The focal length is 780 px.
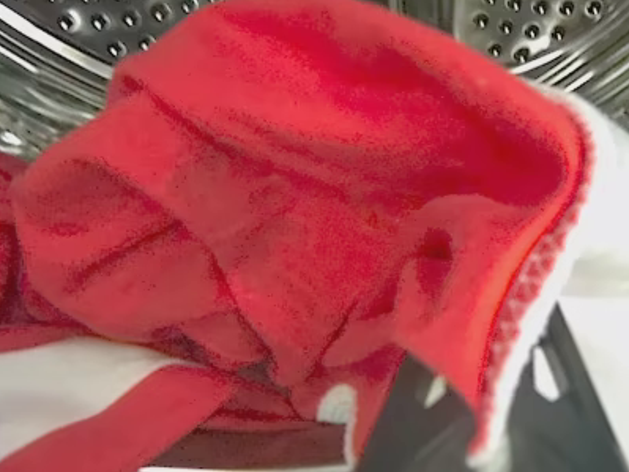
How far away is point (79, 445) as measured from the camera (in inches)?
7.01

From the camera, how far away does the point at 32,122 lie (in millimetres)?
437

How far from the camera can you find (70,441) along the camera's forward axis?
178 millimetres

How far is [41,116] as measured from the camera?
0.444 metres

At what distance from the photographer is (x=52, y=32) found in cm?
45.2

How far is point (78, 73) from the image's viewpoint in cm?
45.9

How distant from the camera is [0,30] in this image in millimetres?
444
